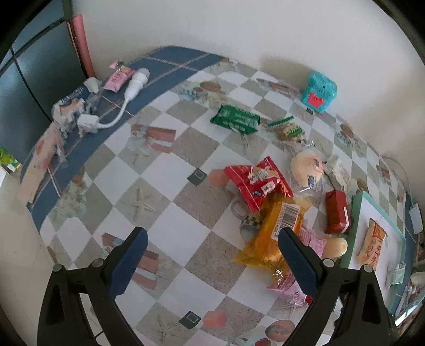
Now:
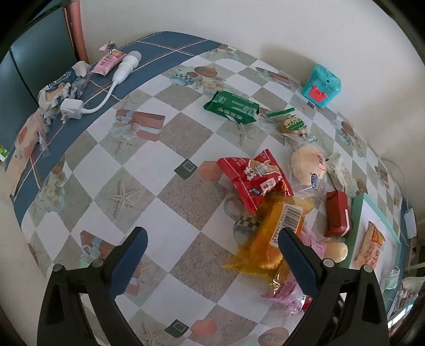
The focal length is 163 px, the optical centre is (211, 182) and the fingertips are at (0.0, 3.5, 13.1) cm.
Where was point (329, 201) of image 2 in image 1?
[328, 200]
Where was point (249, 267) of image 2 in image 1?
[254, 260]
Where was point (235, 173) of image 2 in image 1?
[239, 178]
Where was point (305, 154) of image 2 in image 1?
[302, 159]
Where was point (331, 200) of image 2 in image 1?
[330, 200]
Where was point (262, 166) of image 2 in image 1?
[262, 172]
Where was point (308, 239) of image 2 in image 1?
[307, 234]
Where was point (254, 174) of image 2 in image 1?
[256, 178]
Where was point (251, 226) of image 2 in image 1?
[256, 225]
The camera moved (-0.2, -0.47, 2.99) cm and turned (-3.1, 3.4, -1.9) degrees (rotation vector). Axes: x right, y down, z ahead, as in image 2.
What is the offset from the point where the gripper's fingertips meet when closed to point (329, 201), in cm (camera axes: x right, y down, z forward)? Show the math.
In image 1: (328, 200)
Lens distortion: noticeable, but triangulation still works here
Without the rotation = (328, 200) rotated by (3.1, -3.4, 1.9) degrees = (313, 194)
Disparity in x = 313 − 329 = -16 px
Pixels from centre = 313 − 211 = 102 px
Depth = (focal length × move right − pixels from centre × move ahead) ÷ disparity = (163 × (-0.2) − 102 × 2.99) ÷ (-16) = (-32.6 − 304.98) ÷ (-16) = -337.58 ÷ (-16) = 21.1 cm
Right of the camera ≈ 18.9 cm
Down from the camera ≈ 2.9 cm
From the fingertips = (right, down, depth) − fingertips = (18.9, 2.9, 21.1) − (0.0, 3.5, 13.1) = (18.9, -0.6, 8.0) cm
If I closed now, would that point be between the fingertips? no
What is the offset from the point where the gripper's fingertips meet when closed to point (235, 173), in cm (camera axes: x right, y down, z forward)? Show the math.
In image 1: (239, 178)
Lens distortion: small
Without the rotation = (239, 178) rotated by (3.1, -3.4, 1.9) degrees = (229, 170)
Disparity in x = 229 − 235 = -6 px, too small to triangulate
Estimated depth ≈ 17.9 cm
Right of the camera = (x − centre x) × depth ÷ focal length = (235 − 211) × 17.9 ÷ 163 = 2.6 cm
Down from the camera = (y − centre y) × depth ÷ focal length = (173 − 182) × 17.9 ÷ 163 = -1.0 cm
From the fingertips = (right, down, depth) − fingertips = (2.6, -1.0, 17.9) − (0.0, 3.5, 13.1) = (2.6, -4.5, 4.8) cm
If I closed now, would that point be between the fingertips? no
